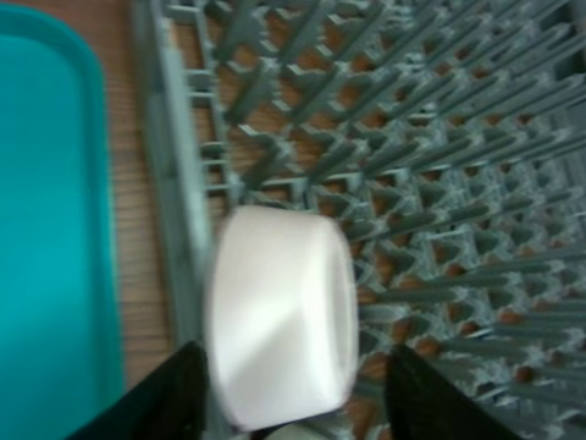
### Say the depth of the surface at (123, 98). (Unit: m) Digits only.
0.282

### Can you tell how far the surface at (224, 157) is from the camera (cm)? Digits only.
28.7

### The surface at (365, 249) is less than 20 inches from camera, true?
Yes.

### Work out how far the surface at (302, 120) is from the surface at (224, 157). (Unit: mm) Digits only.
70

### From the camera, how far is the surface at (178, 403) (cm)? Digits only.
7.4

